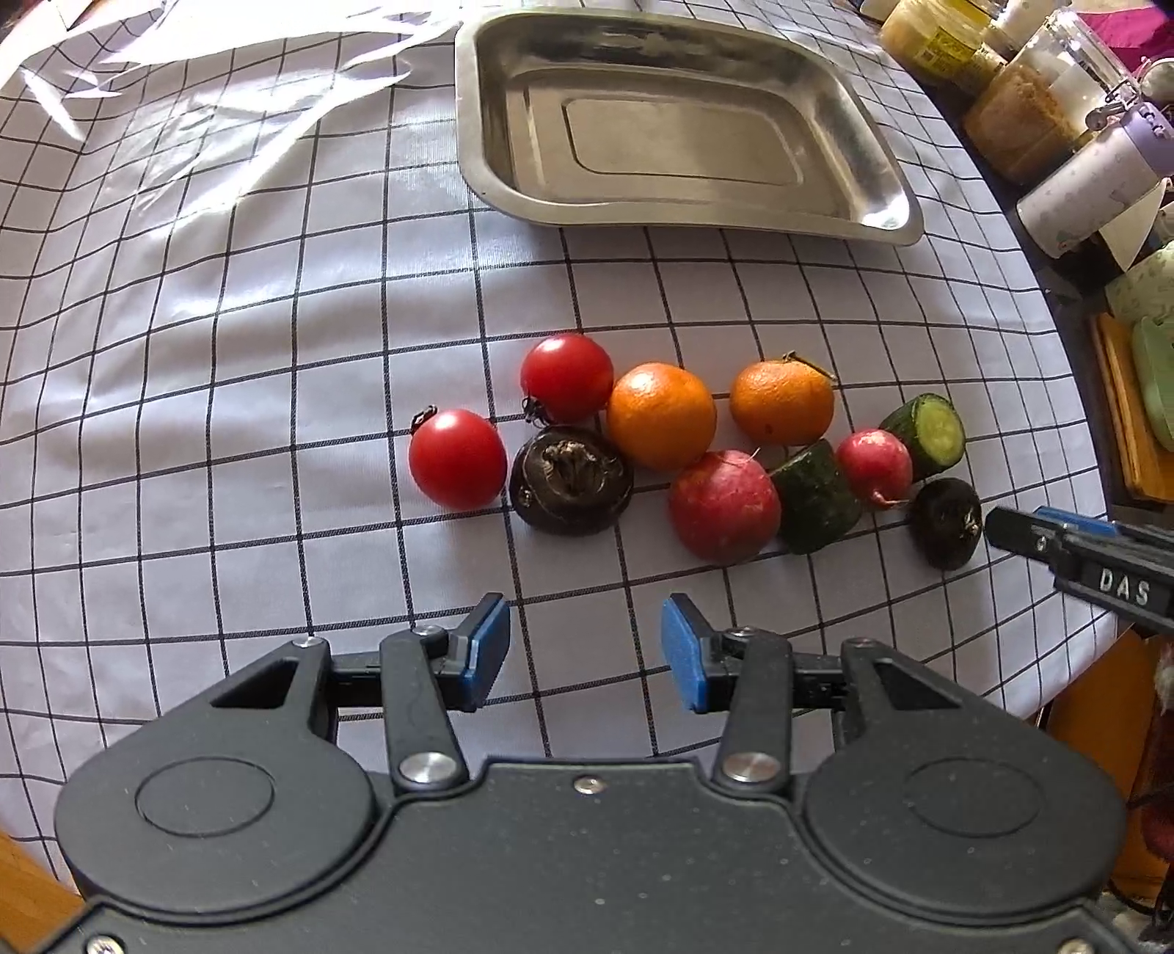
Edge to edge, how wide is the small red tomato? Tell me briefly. Close to 3.5 centimeters.
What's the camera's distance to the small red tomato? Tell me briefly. Somewhere near 18.0 centimeters.
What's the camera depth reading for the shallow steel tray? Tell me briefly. I'd estimate 27.2 centimeters.
